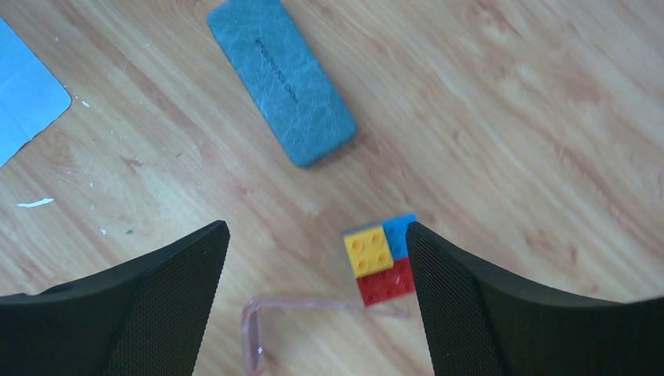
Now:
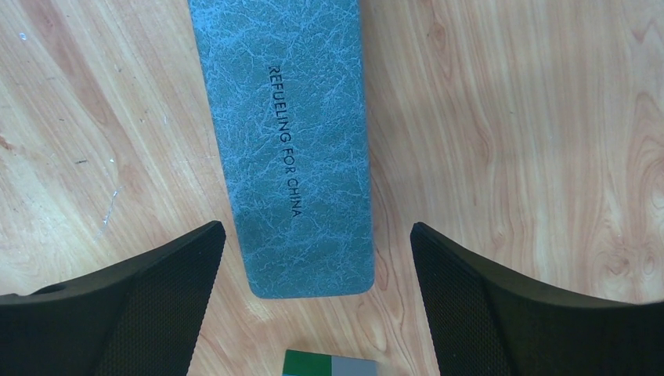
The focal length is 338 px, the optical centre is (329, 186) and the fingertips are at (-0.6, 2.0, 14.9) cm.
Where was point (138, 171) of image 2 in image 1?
[210, 145]
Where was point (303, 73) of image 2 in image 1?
[270, 37]
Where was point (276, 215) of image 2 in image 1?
[288, 108]
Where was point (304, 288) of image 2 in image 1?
[321, 143]
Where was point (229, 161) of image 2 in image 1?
[253, 90]
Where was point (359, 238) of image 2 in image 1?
[333, 98]
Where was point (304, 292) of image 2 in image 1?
[321, 146]
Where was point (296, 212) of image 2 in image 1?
[296, 100]
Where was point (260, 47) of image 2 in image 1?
[248, 35]
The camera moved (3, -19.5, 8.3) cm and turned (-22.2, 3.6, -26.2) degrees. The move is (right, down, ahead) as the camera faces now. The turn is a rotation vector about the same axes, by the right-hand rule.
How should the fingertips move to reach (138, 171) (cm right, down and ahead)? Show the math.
In image 1: (210, 145)
Lens distortion: small
With the camera's turn undone = (210, 145) rotated by (22.2, -3.6, 26.2) degrees = (233, -68)
Disparity in y = -68 - 171 = -239 px
Pixels from centre = -68 - 186 = -254 px
Depth = (focal length * move down - pixels from centre * move ahead) / disparity = (338 * (-19.5) - (-254) * 8.3) / (-239) = (-6591 - (-2108.2)) / (-239) = -4482.8 / (-239) = 18.8 cm
Right of the camera = (x - centre x) * depth / focal length = (138 - 329) * 18.8 / 338 = -10.6 cm
Down from the camera = (y - centre y) * depth / focal length = (171 - 186) * 18.8 / 338 = -0.8 cm
From the fingertips = (right, down, depth) - fingertips = (-10.6, -0.8, 18.8) - (-0.6, 2.0, 14.9) = (-10.0, -2.8, 3.9) cm
If I closed now, would that point be between the fingertips? no
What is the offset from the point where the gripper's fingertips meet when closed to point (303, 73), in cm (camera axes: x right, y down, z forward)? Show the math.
In image 1: (270, 37)
Lens distortion: small
With the camera's turn undone = (270, 37) rotated by (22.2, -3.6, 26.2) degrees = (359, -184)
Disparity in y = -184 - 73 = -257 px
Pixels from centre = -184 - 186 = -370 px
Depth = (focal length * move down - pixels from centre * move ahead) / disparity = (338 * (-19.5) - (-370) * 8.3) / (-257) = (-6591 - (-3071)) / (-257) = -3520 / (-257) = 13.7 cm
Right of the camera = (x - centre x) * depth / focal length = (303 - 329) * 13.7 / 338 = -1.1 cm
Down from the camera = (y - centre y) * depth / focal length = (73 - 186) * 13.7 / 338 = -4.6 cm
From the fingertips = (right, down, depth) - fingertips = (-1.1, -4.6, 13.7) - (-0.6, 2.0, 14.9) = (-0.5, -6.6, -1.2) cm
If I closed now, would that point be between the fingertips? no
